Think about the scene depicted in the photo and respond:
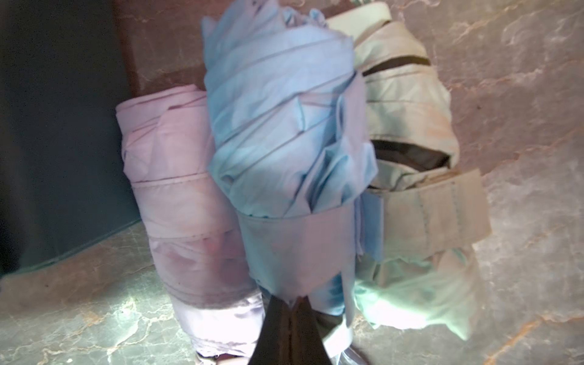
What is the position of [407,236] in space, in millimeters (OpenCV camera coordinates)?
(56, 25, 95)

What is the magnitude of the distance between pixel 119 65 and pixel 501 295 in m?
0.30

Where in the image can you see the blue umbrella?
(284, 126)

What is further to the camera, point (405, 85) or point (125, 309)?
point (125, 309)

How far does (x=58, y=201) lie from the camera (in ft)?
0.28

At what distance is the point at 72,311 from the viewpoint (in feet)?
0.50

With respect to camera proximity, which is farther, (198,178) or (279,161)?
(198,178)

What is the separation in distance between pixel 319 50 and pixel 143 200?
0.10m

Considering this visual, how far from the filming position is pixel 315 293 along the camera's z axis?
0.09 metres

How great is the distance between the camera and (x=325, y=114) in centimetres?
7.3

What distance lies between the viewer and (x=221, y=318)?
11.3cm

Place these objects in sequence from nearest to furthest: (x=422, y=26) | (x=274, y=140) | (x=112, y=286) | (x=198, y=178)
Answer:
(x=274, y=140), (x=198, y=178), (x=422, y=26), (x=112, y=286)

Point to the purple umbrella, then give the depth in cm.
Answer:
(177, 190), 10.0 cm

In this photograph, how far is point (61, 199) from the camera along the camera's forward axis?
86 mm

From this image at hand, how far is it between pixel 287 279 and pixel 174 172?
0.07m

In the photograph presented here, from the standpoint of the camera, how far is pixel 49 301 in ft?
0.49

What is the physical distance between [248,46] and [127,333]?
0.20 meters

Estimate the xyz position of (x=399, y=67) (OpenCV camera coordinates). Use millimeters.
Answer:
(50, -46, 91)

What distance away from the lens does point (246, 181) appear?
0.08m

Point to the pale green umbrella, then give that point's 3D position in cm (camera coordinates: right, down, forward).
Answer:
(410, 126), at (5.4, -2.2, 9.0)
